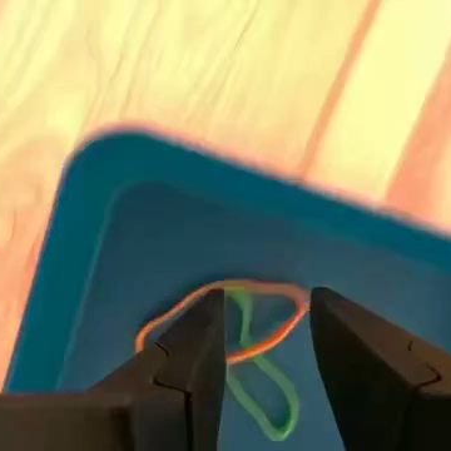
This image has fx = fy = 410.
In the tool frame, the up-or-down offset from the tool line to the teal bin seen at (125, 202) is 0.7 cm up.
The left/right displacement of the teal bin seen at (125, 202) relative to the tool tip is 5.4 cm left.
Relative to the camera, the teal bin seen at (125, 202) sits at a depth of 17.5 cm.
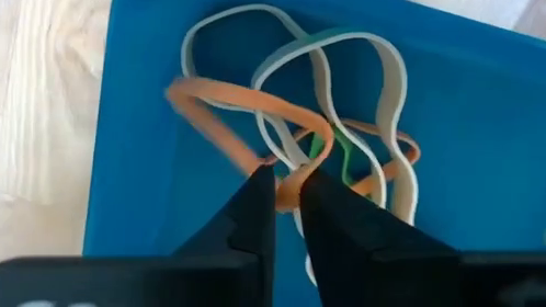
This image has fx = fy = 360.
The left/right displacement of the flat teal-blue rectangular bin seen at (511, 121) relative to the tool tip is 10.2 cm right.
Relative to the camera, the flat teal-blue rectangular bin seen at (511, 121) sits at a depth of 15.2 cm.
